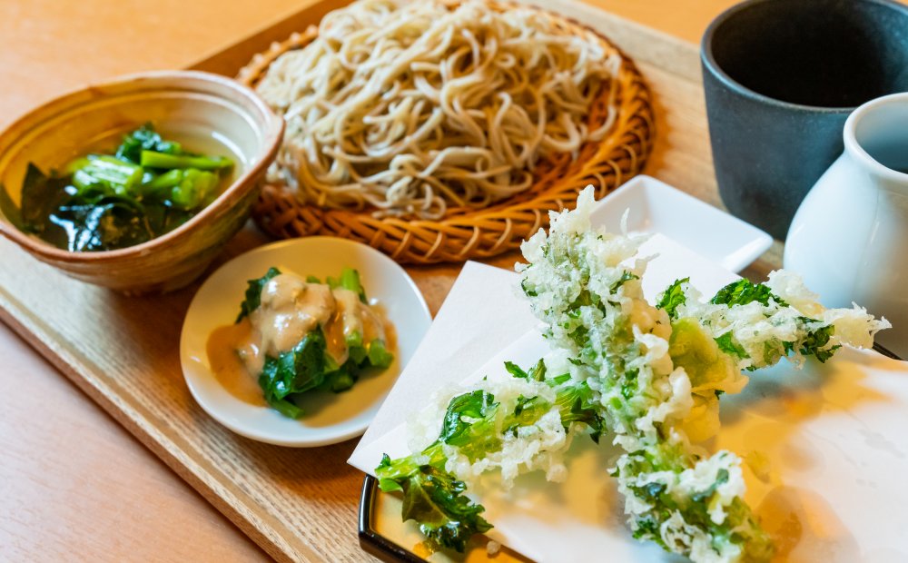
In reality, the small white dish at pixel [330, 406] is 0.103 m wide.
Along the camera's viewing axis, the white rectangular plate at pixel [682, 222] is 0.453 m out.
